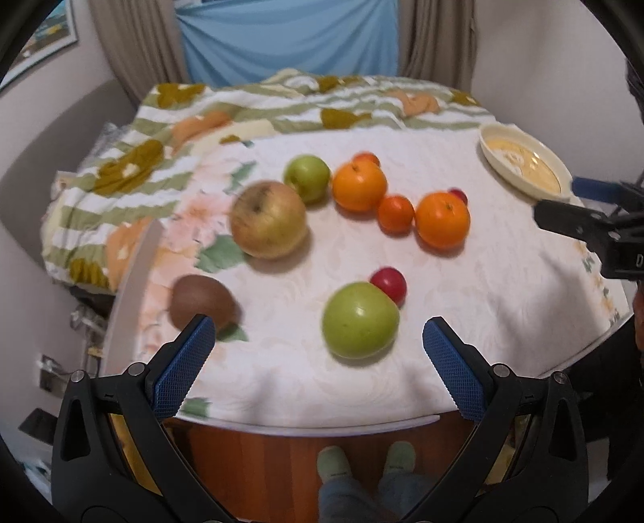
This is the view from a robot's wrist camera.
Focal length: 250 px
1. Is the green apple at [361, 318] farther from the camera than the small red fruit at [387, 278], or is it the other way around?
the small red fruit
2. How far should the jaws open to grab the green apple at [361, 318]?
approx. 2.1 inches
3. Would a 4 inches slot accommodate the big blotched apple at [269, 213] widthwise?
yes
4. What depth would a depth sensor at the camera report for the kiwi at [195, 293]?
approx. 7.0 inches
5. how far is the small red fruit at [387, 278] from the kiwi at [195, 293] in real life
approx. 6.0 inches
